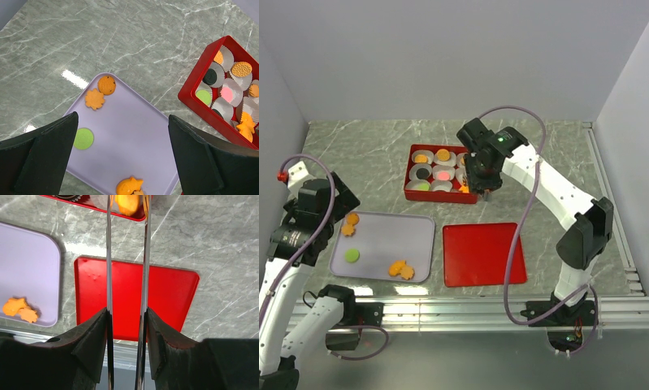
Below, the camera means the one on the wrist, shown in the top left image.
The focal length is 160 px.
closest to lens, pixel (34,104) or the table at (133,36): pixel (34,104)
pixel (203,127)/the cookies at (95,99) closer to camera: the cookies at (95,99)
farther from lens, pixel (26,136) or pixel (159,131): pixel (159,131)
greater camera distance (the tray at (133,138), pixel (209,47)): pixel (209,47)
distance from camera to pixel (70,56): 35.0 centimetres
